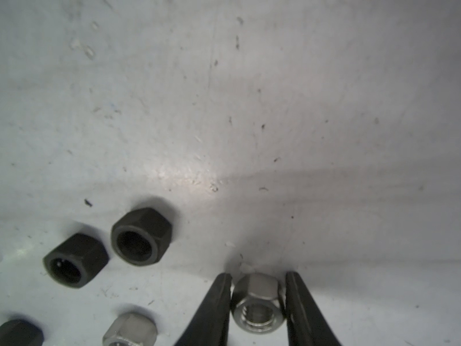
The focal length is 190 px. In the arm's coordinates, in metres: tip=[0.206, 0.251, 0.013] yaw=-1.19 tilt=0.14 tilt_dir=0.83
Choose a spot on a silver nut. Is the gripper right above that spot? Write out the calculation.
Silver nut: pixel (258, 305)
Going straight down, the gripper lands at: (259, 283)
Offset right in the image ≈ 0.000 m
Offset up in the image ≈ -0.004 m
Image right, in the arm's axes = (cos(yaw), sin(yaw)) = (cos(-1.19), sin(-1.19)) = (0.372, -0.928)
Image up, in the arm's axes = (-sin(yaw), cos(yaw)) = (0.928, 0.372)
Move = offset right × image right + offset up × image up = 0.000 × (0.372, -0.928) + (-0.004) × (0.928, 0.372) = (-0.004, -0.001) m
Goal = tip + move = (0.206, 0.251) + (-0.004, -0.001) = (0.202, 0.250) m
Distance to move = √((-0.004)² + (-0.001)²) = 0.004 m
Lined up (within 0.02 m)? 0.004 < 0.02, so yes
